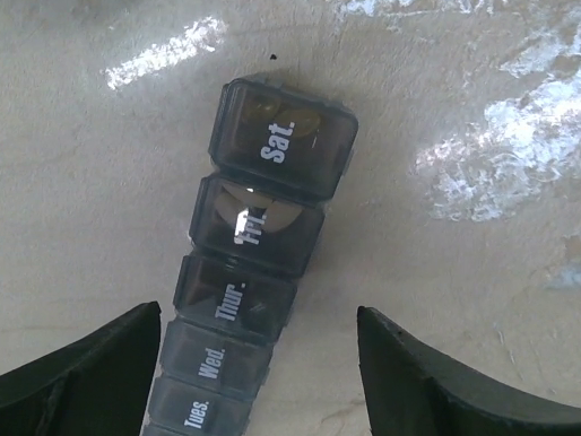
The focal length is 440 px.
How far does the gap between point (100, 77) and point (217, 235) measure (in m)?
0.067

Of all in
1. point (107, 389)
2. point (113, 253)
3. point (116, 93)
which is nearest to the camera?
point (107, 389)

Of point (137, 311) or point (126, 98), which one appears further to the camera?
point (126, 98)

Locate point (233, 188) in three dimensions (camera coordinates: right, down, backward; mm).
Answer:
(-17, -9, -134)

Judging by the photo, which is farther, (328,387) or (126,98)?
(328,387)

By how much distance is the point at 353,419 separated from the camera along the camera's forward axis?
7.62 inches

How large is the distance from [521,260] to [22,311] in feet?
0.674

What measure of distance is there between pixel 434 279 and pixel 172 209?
101mm

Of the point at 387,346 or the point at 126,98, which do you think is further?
the point at 126,98

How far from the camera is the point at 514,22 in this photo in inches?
5.13

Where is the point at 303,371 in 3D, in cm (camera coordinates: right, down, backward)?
(0.6, 6.6, -18.6)

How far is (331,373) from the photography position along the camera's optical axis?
7.28 inches

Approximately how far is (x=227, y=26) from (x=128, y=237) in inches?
3.38

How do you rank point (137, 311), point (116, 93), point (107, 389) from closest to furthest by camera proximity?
point (107, 389) → point (137, 311) → point (116, 93)

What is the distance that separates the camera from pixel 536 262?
0.516 feet

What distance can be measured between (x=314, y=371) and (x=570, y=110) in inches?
5.25

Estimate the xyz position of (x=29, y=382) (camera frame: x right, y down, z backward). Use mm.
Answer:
(-48, 30, -78)

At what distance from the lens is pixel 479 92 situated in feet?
0.454

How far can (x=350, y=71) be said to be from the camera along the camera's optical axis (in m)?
0.140

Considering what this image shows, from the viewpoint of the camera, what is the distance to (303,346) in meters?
0.181

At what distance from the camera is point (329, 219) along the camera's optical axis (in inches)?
6.27

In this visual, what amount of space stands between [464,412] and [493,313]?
113 mm

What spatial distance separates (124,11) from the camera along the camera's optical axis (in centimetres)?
14.0
